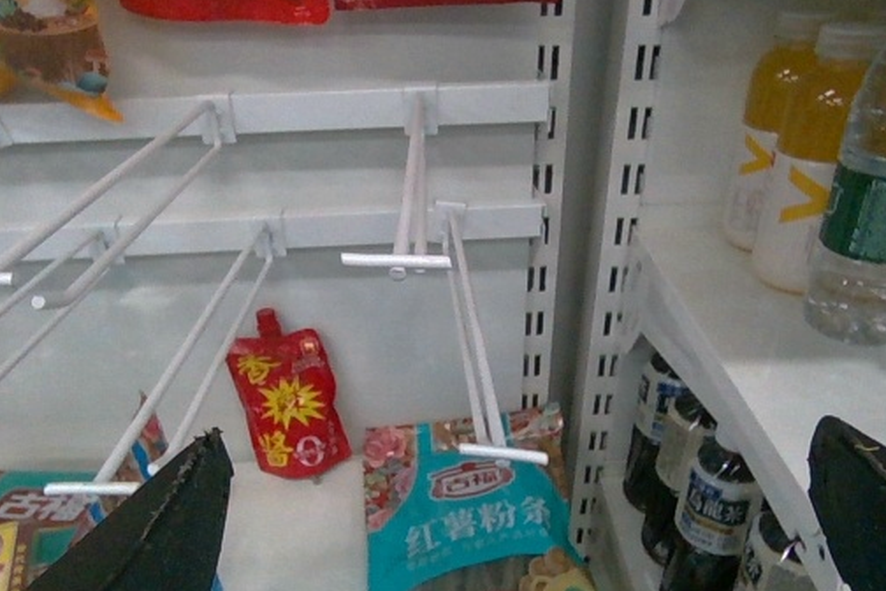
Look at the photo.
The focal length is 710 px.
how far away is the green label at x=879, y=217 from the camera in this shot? 41.5 centimeters
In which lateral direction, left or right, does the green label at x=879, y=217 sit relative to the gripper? right
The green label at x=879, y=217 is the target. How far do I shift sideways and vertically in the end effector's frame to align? right: 24.1 centimeters, down: 9.7 centimeters
